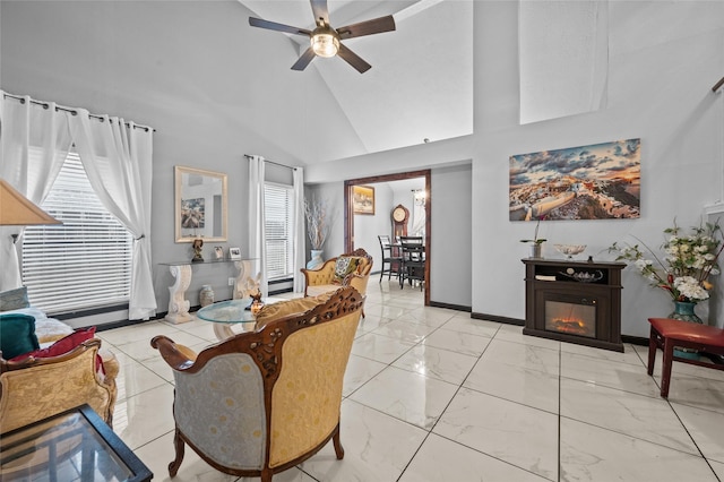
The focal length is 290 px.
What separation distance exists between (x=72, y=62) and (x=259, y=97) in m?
2.50

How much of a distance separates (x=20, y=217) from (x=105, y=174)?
305 cm

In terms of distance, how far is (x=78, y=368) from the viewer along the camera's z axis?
1.35 m

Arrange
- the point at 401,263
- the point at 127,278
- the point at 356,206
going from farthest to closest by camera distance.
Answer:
the point at 356,206 > the point at 401,263 > the point at 127,278

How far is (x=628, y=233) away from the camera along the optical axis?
318 centimetres

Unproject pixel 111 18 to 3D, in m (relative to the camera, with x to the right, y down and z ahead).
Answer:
(-3.07, -2.73, 3.58)

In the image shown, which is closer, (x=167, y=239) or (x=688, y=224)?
(x=688, y=224)

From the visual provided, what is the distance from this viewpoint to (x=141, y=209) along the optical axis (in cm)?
374

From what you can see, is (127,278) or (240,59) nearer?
(127,278)

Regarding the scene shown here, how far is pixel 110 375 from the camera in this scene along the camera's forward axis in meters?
1.64

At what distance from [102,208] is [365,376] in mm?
3717

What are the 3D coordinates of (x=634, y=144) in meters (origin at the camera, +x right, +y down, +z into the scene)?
(2.89, -1.03, 3.10)

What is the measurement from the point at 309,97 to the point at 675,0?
18.0ft

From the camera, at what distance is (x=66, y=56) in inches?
129

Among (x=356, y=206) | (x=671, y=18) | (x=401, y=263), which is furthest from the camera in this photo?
(x=356, y=206)

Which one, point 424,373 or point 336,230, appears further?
point 336,230

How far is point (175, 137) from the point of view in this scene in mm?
4195

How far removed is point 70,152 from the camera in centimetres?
332

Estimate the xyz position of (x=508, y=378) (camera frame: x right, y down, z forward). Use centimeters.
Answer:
(121, 114, 242)

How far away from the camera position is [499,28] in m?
3.77

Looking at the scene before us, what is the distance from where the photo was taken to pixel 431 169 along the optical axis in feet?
15.4

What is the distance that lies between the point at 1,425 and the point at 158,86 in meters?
4.27

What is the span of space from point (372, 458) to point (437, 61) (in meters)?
5.70
